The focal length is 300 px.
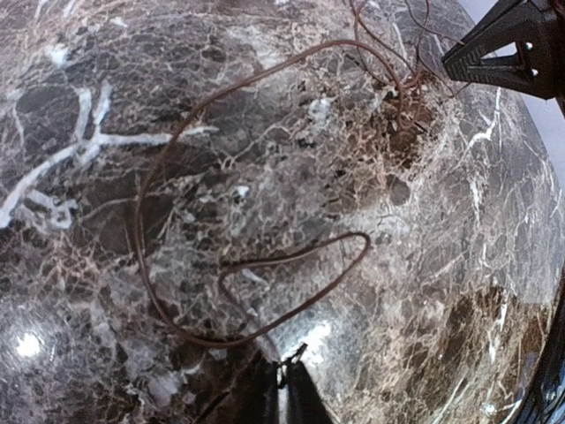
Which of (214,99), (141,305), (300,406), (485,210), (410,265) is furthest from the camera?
(485,210)

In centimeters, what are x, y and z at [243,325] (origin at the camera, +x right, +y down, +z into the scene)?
(-1.1, 4.0, 10.3)

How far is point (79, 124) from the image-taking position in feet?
0.30

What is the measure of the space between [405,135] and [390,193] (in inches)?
1.51

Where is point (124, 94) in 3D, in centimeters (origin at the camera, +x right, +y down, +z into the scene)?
(-5.8, -4.6, 10.1)

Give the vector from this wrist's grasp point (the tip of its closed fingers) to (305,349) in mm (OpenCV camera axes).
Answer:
(10, -1, 18)

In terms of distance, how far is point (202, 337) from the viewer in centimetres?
9.7

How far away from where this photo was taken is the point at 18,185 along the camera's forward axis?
0.08 m

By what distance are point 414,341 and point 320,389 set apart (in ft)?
0.18

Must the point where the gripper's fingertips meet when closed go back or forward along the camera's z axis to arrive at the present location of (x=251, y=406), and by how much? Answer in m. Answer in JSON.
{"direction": "back", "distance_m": 0.026}

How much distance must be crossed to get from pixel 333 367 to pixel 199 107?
0.12m

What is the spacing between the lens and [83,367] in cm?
7.9

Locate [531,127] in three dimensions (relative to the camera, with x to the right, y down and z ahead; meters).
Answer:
(0.294, -0.098, 0.252)

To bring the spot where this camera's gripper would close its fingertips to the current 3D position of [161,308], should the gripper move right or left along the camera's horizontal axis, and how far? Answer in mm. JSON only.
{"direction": "left", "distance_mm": 41}

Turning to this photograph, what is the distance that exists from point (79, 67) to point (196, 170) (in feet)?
0.22

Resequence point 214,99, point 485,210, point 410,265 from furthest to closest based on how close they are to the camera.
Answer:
point 485,210, point 410,265, point 214,99

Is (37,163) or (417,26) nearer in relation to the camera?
(37,163)

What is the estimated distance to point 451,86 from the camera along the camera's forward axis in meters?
0.19

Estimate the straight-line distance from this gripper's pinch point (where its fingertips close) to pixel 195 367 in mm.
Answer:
30

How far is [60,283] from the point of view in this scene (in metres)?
0.08

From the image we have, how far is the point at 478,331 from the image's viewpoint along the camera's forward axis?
0.15 meters

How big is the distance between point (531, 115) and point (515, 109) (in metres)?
0.06

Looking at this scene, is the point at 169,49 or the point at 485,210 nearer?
the point at 169,49

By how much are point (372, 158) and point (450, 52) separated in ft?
0.38

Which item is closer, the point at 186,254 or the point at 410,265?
the point at 186,254

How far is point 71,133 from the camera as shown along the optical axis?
0.299 ft

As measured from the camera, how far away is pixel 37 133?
0.09 meters
